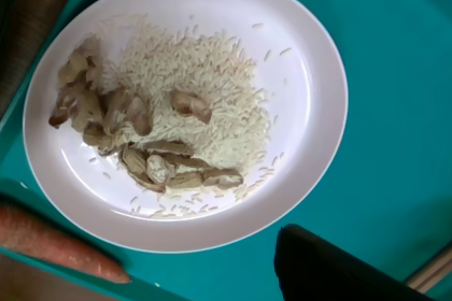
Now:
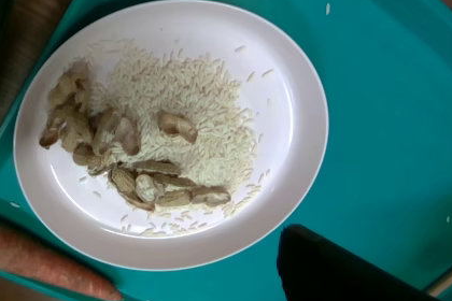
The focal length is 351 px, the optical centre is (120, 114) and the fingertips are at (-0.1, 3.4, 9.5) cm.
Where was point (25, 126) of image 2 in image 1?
[34, 104]
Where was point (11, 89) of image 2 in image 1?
[20, 67]
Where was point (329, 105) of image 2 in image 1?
[349, 85]
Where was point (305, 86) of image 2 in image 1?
[324, 65]
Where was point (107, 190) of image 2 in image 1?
[117, 171]
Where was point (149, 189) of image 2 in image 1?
[160, 170]
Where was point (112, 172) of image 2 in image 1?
[123, 152]
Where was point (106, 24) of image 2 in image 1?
out of view
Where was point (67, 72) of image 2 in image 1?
[78, 49]
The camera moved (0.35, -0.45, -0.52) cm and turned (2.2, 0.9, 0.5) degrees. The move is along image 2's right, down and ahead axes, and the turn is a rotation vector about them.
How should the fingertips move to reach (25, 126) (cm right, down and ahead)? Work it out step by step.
In image 1: (34, 104)
Lens distortion: small
Without the rotation = (34, 104) rotated by (-2.2, -0.9, -0.5) degrees = (28, 118)
Shift in y = 118 - 126 = -8 px, too small to triangulate
Estimated depth ≈ 19.9 cm
Right of the camera = (x - centre x) × depth / focal length = (25 - 120) × 19.9 / 351 = -5.4 cm
Down from the camera = (y - centre y) × depth / focal length = (126 - 114) × 19.9 / 351 = 0.7 cm
Offset = (right, down, depth) - fingertips = (-5.4, 0.7, 19.9) - (-0.1, 3.4, 9.5) = (-5.3, -2.7, 10.4) cm
If I closed now, would that point be between the fingertips? no
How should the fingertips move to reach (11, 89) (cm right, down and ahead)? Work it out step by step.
In image 1: (20, 67)
Lens distortion: small
Without the rotation = (20, 67) rotated by (-2.2, -0.9, -0.5) degrees = (14, 81)
Shift in y = 81 - 89 = -8 px, too small to triangulate
Estimated depth ≈ 21.4 cm
Right of the camera = (x - centre x) × depth / focal length = (11 - 120) × 21.4 / 351 = -6.6 cm
Down from the camera = (y - centre y) × depth / focal length = (89 - 114) × 21.4 / 351 = -1.5 cm
Offset = (right, down, depth) - fingertips = (-6.6, -1.5, 21.4) - (-0.1, 3.4, 9.5) = (-6.5, -4.9, 11.9) cm
If I closed now, would that point be between the fingertips? no
